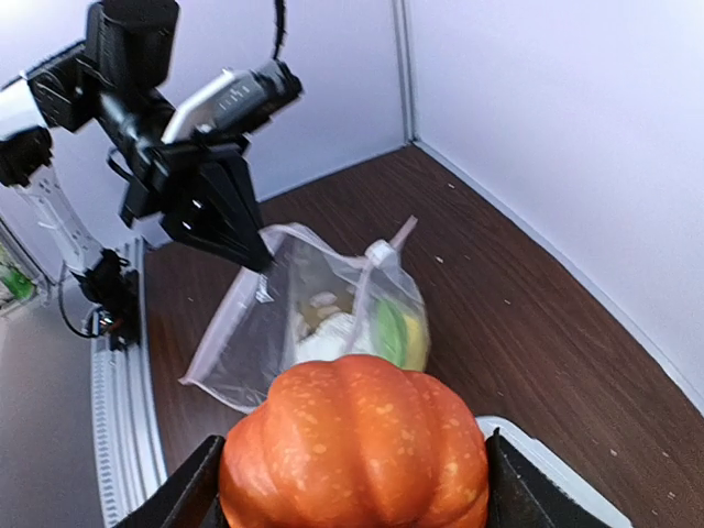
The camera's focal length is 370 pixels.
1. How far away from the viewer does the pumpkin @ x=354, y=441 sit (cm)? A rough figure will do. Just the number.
7
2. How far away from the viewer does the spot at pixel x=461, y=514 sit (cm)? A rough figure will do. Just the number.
7
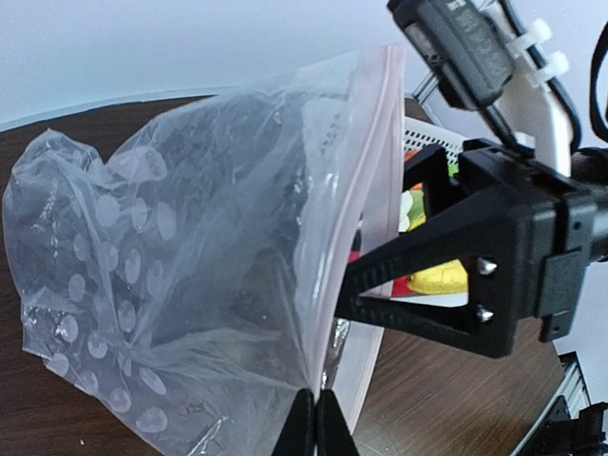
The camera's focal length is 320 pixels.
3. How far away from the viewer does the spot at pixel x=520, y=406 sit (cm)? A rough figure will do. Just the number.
40
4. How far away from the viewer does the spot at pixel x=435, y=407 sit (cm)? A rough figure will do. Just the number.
35
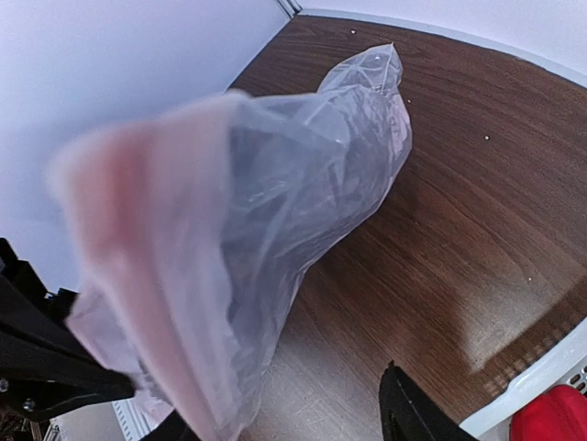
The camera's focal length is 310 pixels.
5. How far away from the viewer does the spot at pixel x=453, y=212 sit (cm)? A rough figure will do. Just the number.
28
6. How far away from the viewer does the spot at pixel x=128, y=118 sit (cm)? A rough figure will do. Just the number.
55
